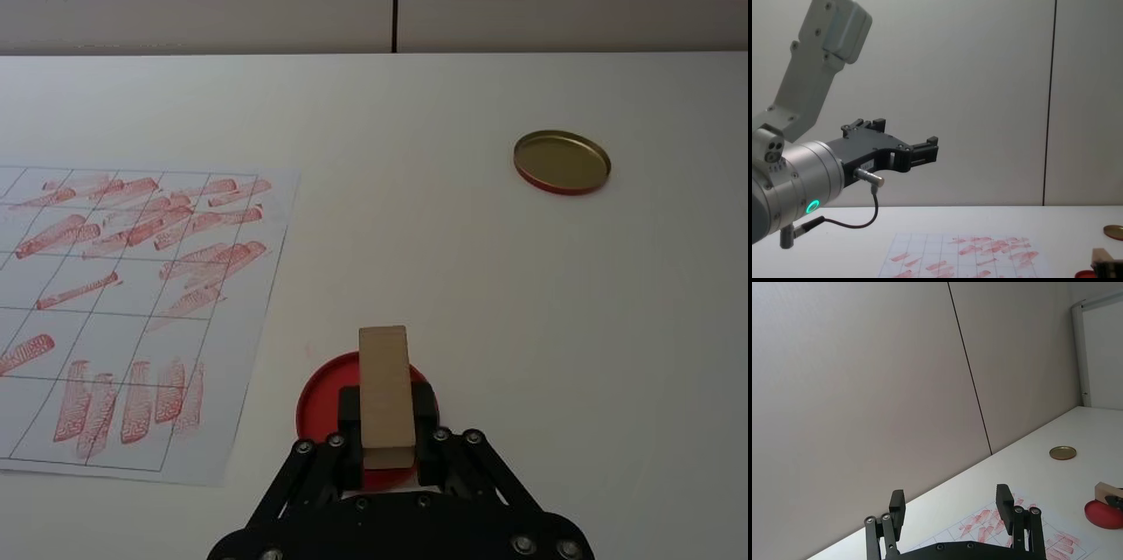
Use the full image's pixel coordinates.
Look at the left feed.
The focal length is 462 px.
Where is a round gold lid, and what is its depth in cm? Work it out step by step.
Position in the image: (562, 161)
Endpoints: (513, 155), (610, 171)
Size in pixels = sqrt((610 - 513)^2 + (171 - 155)^2) = 98 px
Physical size ≈ 6.7 cm
Distance from the camera = focal length * physical size / size in pixels = 462 * 6.7 / 98 = 31.6 cm
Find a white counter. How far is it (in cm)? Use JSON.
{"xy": [491, 303], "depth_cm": 25.8}
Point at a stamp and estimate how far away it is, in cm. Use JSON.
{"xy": [385, 403], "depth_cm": 16.0}
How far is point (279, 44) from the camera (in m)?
0.418
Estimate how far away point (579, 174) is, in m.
0.316
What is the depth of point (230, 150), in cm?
32.8
